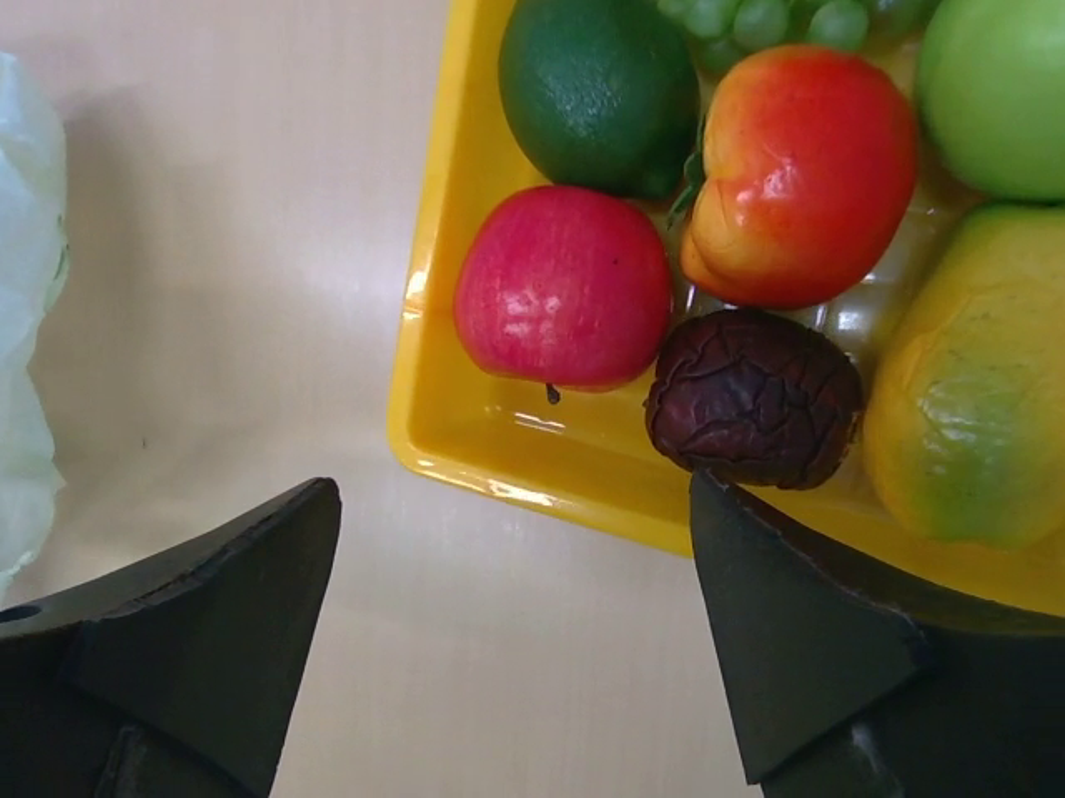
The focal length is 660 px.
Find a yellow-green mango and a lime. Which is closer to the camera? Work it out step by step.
Yellow-green mango: at (962, 433), depth ≈ 17.9 cm
Lime: at (596, 73), depth ≈ 21.3 cm
Depths: 17.9 < 21.3
Answer: yellow-green mango
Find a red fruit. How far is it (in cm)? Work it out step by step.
Location: (563, 300)
Opposite edges: (463, 266), (670, 307)
Size in the image = √((670 − 463)² + (307 − 266)²) = 211 px
Physical size ≈ 7.2 cm
Depth = focal length × physical size / size in the image = 660 × 7.2 / 211 = 22.5 cm
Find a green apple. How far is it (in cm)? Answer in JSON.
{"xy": [992, 54], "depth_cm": 16.9}
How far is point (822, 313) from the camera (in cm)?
24.9
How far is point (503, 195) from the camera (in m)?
0.267
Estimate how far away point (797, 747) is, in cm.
8.9
